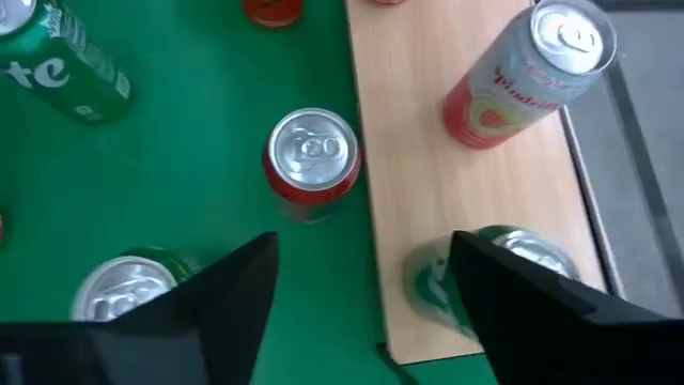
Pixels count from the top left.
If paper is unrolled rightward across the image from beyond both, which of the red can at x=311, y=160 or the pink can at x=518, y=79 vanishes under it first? the red can
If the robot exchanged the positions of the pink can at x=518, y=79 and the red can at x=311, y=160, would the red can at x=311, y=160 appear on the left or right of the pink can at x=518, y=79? right
